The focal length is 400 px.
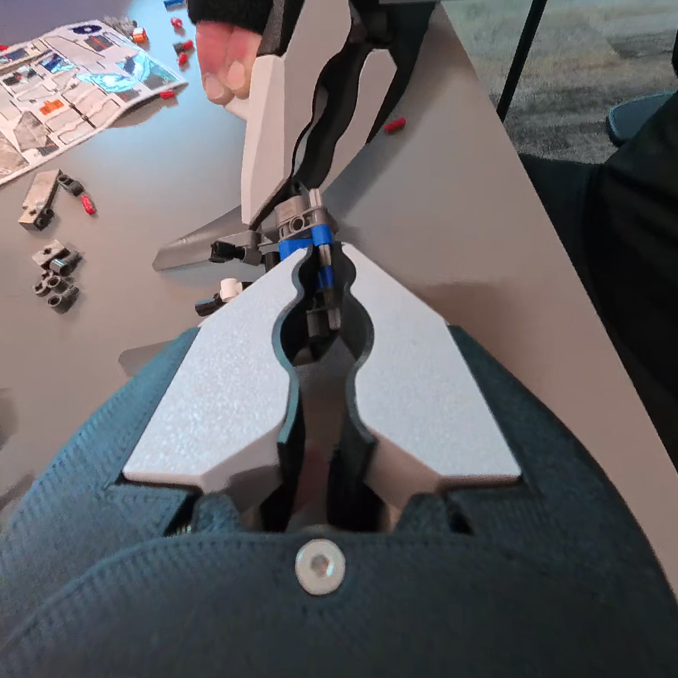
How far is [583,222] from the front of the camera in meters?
0.342

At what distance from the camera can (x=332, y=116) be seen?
17.3 cm

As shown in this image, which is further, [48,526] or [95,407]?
[95,407]

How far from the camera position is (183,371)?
0.270 feet

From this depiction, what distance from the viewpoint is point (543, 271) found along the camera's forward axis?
0.204 metres

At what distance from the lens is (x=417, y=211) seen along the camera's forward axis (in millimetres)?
223

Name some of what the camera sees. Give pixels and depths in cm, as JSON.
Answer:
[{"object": "grey table", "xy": [441, 205], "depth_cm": 22.4}, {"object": "grey block", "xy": [41, 194], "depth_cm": 23.5}, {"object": "printed sheet", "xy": [43, 96], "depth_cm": 27.6}]

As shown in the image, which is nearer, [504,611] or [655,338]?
[504,611]

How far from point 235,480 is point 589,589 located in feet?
0.166

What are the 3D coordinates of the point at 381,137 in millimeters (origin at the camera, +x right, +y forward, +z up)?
(27, 250, 135)

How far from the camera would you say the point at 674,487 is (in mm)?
163

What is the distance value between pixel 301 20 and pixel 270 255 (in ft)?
0.291

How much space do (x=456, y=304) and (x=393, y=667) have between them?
168 mm

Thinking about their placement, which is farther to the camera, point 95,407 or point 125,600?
point 95,407

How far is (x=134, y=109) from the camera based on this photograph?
274 mm

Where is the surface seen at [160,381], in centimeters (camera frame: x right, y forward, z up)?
(-3.6, 8.0, -0.7)

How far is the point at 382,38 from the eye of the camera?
0.170 m

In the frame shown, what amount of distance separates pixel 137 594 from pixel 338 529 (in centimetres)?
12.1
